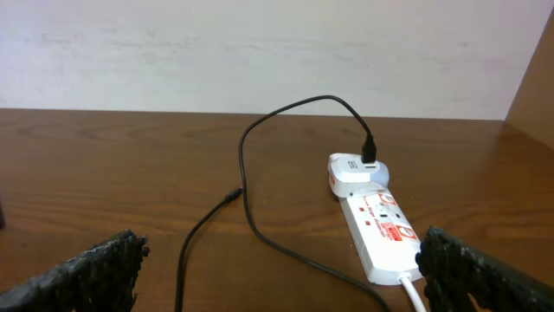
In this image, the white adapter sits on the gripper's right.
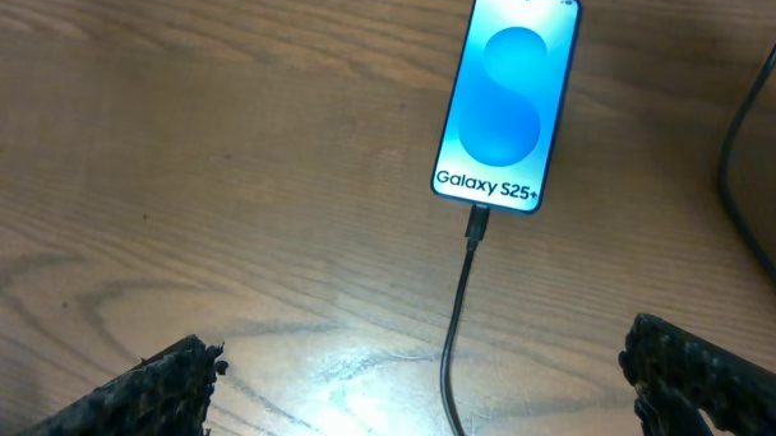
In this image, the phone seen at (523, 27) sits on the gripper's right.
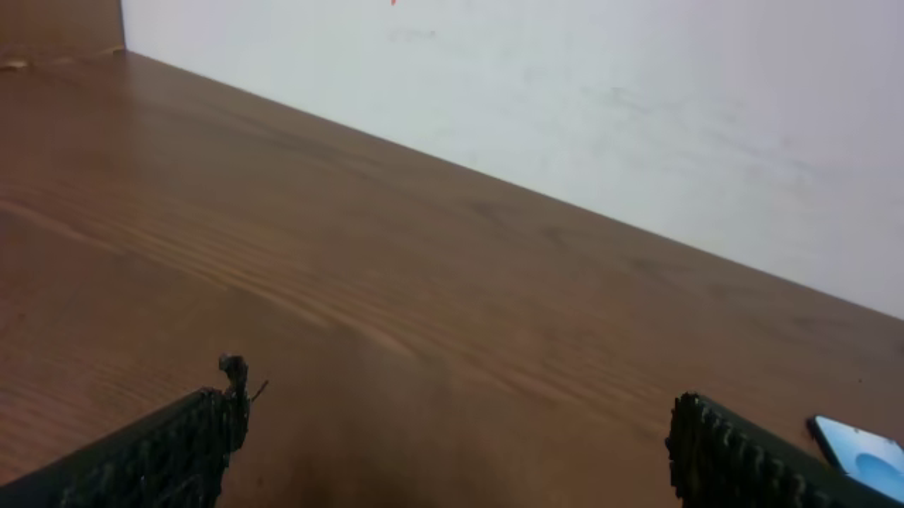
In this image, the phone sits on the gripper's right.
